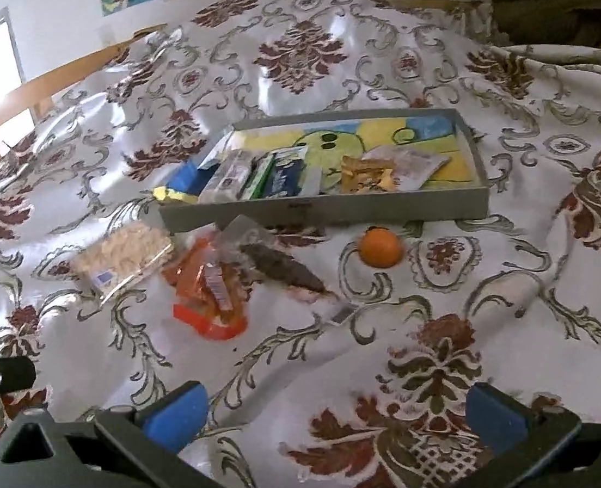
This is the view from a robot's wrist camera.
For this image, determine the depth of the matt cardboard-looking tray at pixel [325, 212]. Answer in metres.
0.395 m.
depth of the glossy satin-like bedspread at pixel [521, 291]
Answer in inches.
9.8 in.
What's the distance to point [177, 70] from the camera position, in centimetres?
69.8 cm.
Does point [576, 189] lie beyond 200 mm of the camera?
Yep.
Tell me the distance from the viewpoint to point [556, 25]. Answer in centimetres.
56.6 cm.
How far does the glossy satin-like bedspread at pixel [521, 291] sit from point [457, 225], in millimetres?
126 mm.
